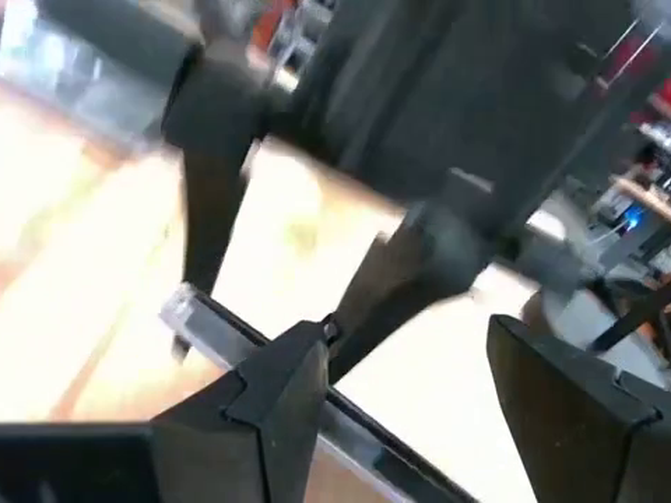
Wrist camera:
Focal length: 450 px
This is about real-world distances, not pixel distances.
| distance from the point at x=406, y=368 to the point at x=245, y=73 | 225 mm |
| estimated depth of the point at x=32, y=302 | 209 mm |
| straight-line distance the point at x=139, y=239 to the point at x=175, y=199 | 50 mm |
